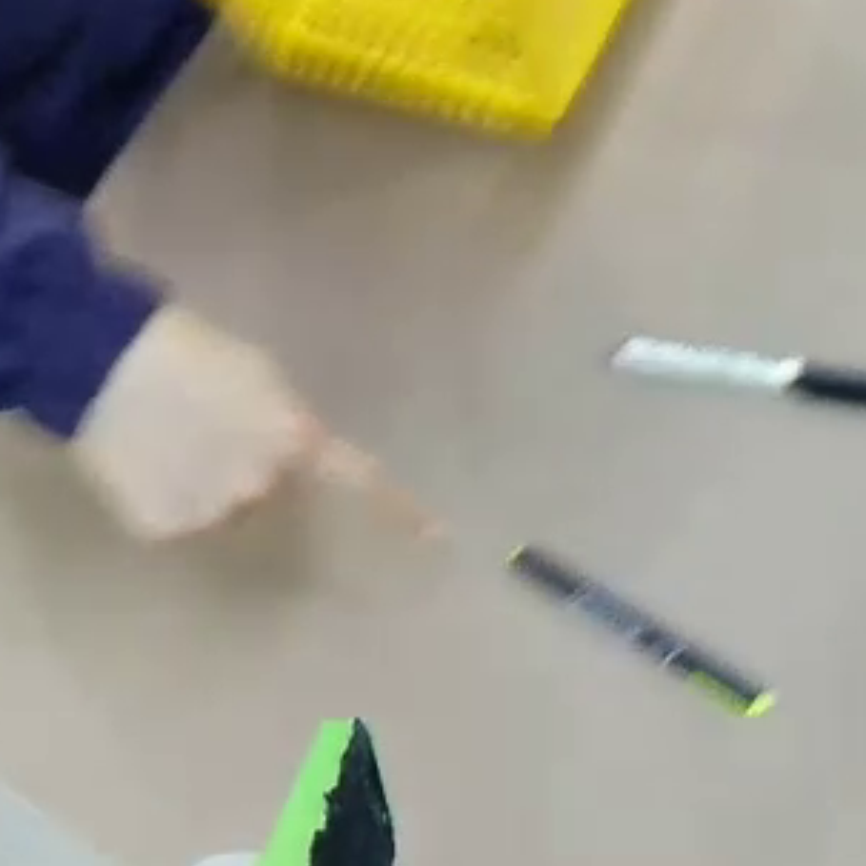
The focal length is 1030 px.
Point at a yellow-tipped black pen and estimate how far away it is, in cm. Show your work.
Location: (535, 567)
Endpoints: (515, 552), (766, 711)
Size in the image = sqrt((766 - 515)**2 + (711 - 552)**2) = 297 px
Physical size ~ 13.6 cm
Distance = focal length * physical size / size in the image = 1030 * 13.6 / 297 = 47.2 cm
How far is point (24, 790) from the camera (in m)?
0.443
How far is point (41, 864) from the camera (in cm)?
123.8
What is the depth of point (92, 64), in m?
0.599
